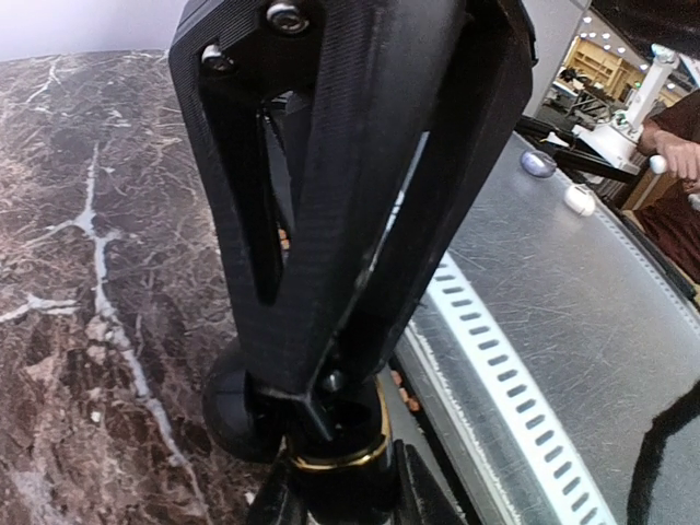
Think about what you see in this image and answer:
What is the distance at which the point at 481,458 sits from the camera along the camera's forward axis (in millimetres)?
155

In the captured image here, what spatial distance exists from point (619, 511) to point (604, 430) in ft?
0.18

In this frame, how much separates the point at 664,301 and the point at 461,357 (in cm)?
35.0

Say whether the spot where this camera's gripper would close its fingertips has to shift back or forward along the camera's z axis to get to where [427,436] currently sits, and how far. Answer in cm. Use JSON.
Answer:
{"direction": "forward", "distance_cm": 6.9}

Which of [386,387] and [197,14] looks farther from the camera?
[386,387]

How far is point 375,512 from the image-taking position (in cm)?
6.6

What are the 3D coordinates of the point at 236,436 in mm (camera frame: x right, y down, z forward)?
(-19, 32, 62)

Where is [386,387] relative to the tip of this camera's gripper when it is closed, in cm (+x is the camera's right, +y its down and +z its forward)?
(2.0, 0.6, 8.3)

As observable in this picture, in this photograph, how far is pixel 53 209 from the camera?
19.1cm

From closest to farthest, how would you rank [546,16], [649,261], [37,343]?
1. [37,343]
2. [649,261]
3. [546,16]

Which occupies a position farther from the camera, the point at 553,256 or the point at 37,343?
the point at 553,256

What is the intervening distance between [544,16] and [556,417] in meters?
1.25

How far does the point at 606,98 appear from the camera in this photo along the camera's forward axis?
4.12 metres

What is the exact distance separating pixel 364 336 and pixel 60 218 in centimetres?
21.8

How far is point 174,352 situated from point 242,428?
4.35 inches

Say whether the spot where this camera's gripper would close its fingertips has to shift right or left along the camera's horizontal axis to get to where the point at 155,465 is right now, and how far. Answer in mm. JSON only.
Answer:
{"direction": "left", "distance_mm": 74}

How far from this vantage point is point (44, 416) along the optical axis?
113mm

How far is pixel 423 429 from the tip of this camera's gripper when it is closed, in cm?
8.4

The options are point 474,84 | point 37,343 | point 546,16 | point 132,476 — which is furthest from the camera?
point 546,16

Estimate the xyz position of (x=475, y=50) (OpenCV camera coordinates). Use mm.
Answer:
(25, -41, 60)

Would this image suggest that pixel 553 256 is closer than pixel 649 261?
Yes

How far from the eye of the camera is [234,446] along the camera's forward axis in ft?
0.21

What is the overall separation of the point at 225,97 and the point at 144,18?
0.61 metres

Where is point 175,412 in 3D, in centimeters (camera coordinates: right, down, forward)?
(-6.8, 6.1, 13.7)

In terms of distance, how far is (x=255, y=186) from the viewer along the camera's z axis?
0.07 meters

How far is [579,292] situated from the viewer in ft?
0.92

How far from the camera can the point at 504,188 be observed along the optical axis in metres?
0.38
